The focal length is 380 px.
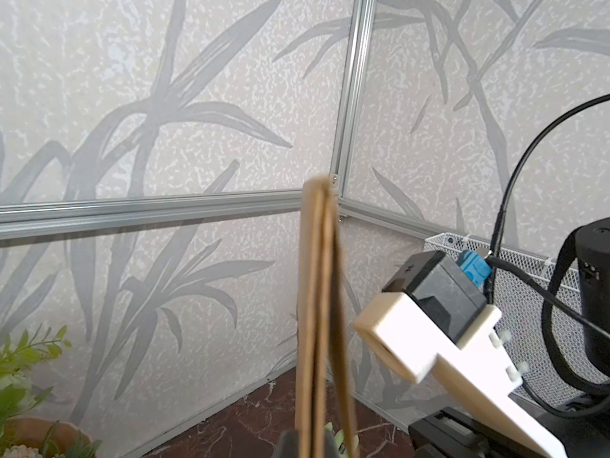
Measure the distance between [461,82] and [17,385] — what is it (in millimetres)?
749

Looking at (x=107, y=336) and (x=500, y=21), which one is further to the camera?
(x=500, y=21)

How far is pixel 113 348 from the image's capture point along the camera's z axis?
58.8 centimetres

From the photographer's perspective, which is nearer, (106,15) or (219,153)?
(106,15)

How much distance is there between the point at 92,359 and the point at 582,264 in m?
0.61

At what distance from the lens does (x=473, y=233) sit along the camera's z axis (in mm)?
709

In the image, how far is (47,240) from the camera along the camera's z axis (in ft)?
1.58

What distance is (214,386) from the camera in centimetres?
76.6

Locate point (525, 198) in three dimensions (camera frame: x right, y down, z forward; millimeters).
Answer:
(374, -48, 649)

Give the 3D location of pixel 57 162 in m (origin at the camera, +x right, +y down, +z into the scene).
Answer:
(-0.301, -0.076, 0.469)

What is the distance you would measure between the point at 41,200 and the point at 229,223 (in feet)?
0.97

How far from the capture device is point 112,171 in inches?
20.54

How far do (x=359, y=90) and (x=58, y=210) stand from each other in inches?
24.06

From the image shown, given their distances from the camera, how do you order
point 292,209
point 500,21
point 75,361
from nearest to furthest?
point 75,361, point 500,21, point 292,209

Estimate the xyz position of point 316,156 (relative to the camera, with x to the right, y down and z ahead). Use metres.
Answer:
(0.026, -0.147, 0.830)

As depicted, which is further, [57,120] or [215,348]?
[215,348]

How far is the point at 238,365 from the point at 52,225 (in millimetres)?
479

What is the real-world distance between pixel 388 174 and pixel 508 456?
68.6 centimetres

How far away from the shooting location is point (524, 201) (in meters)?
0.65

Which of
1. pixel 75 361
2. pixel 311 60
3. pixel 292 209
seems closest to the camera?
pixel 75 361

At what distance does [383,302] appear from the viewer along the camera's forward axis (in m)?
0.17

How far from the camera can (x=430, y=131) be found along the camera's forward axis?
0.74 meters

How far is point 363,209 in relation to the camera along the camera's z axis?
0.83 meters
